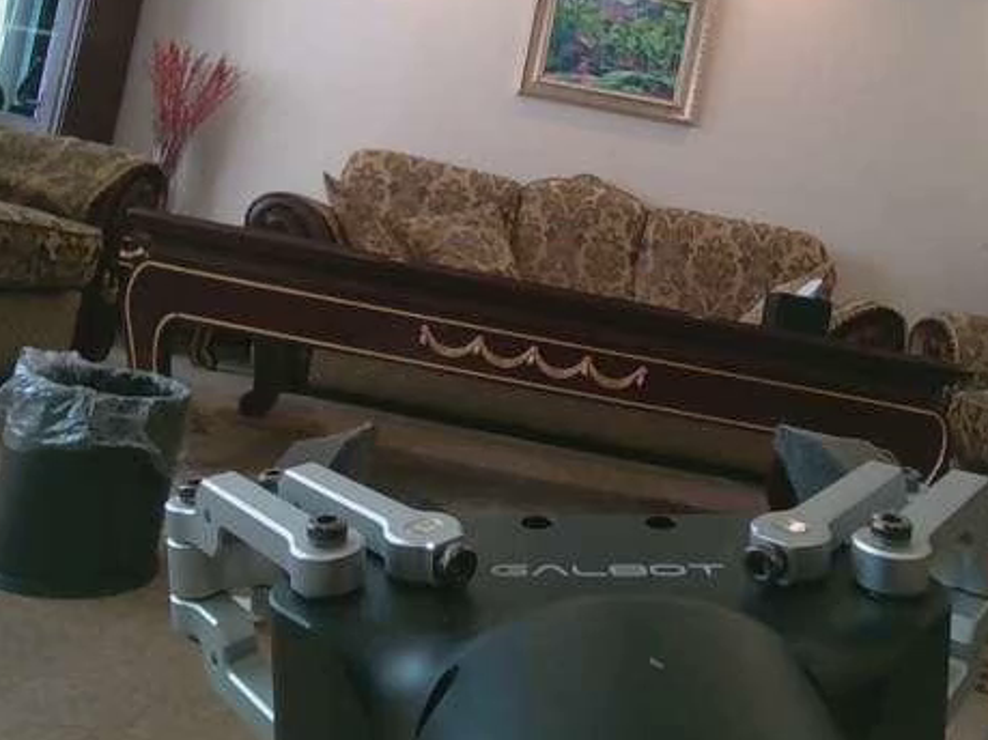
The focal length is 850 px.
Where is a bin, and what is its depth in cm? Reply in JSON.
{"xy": [89, 431], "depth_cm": 104.3}
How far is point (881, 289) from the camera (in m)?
3.67
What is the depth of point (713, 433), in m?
2.72
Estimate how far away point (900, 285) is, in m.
3.74
